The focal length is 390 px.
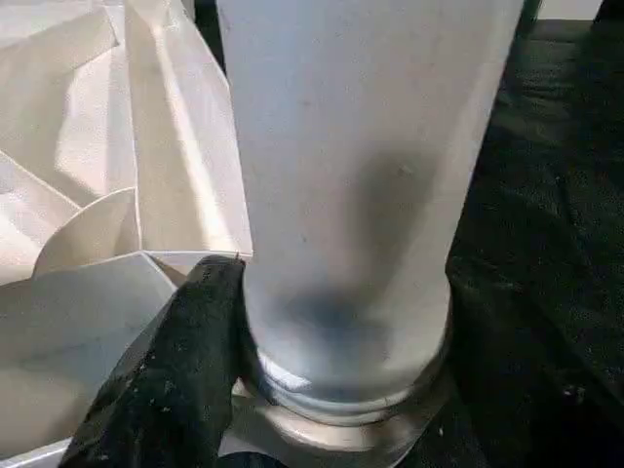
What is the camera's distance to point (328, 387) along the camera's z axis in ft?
0.246

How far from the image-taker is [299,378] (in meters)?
0.076

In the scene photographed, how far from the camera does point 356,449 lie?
0.078 m

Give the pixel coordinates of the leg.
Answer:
[351,195]

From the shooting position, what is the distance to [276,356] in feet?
0.255

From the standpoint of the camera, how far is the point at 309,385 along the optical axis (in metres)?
0.076

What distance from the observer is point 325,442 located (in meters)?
0.078

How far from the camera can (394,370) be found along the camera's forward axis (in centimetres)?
7.4

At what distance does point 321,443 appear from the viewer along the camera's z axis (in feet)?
0.255

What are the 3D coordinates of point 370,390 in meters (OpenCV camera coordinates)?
(0.011, 0.030, 0.074)
